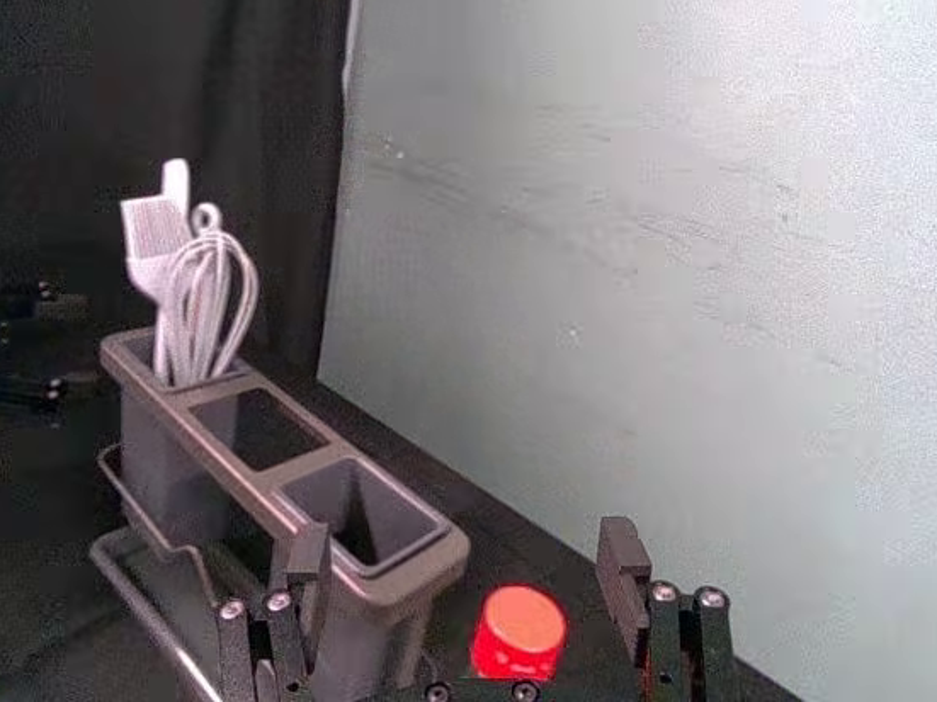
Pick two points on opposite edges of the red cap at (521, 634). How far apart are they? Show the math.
Physical span ~ 3.1 cm
Endpoints: (477, 626), (565, 643)
Span in pixels = sqrt((565 - 477)**2 + (643 - 626)**2) = 90 px
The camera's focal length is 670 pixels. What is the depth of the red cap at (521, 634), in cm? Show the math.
Depth = focal length * physical span / span in pixels = 670 * 3.1 / 90 = 23.1 cm
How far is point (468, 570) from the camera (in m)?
0.489
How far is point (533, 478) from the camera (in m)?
0.910
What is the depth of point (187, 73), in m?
0.880
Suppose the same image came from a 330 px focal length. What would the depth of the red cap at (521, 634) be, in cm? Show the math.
Depth = focal length * physical span / span in pixels = 330 * 3.1 / 90 = 11.4 cm
